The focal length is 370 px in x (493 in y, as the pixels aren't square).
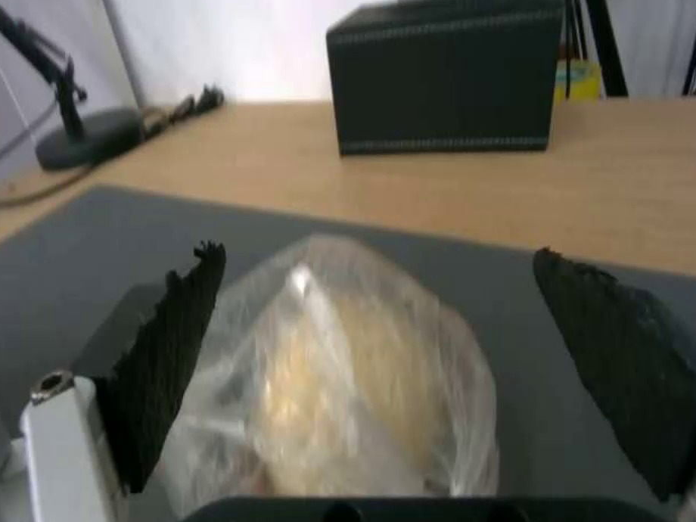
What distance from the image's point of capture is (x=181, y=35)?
0.604 meters

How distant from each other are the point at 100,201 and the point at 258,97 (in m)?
0.269

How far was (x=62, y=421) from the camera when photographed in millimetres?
64

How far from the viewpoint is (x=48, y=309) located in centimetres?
29.0

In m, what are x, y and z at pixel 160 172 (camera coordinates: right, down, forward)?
(-0.232, -0.083, 0.455)

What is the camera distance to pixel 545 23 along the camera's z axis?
0.287 metres

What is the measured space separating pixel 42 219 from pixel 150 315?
1.450 feet

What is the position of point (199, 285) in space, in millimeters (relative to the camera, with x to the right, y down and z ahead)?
(-43, 5, 108)

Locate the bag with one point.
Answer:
(346, 379)

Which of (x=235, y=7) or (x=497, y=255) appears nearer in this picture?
(x=497, y=255)

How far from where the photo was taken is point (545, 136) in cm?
32.7

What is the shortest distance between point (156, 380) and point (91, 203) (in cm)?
42.0

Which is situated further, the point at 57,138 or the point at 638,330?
the point at 57,138

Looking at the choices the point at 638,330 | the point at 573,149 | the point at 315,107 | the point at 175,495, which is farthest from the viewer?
the point at 315,107

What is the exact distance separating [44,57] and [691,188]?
74.0cm

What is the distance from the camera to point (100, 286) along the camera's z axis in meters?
0.297

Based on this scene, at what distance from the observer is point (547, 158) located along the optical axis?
13.22 inches

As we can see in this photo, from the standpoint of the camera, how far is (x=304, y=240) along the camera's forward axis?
0.976 ft
